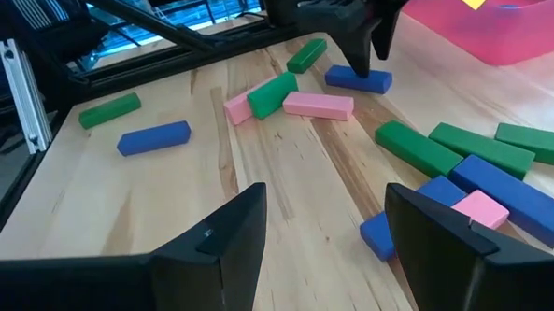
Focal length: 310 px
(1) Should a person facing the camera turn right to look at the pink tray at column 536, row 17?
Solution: No.
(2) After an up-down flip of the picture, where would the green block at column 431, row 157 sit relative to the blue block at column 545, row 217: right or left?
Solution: Left.
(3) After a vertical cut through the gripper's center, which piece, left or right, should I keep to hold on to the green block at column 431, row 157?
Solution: Right.
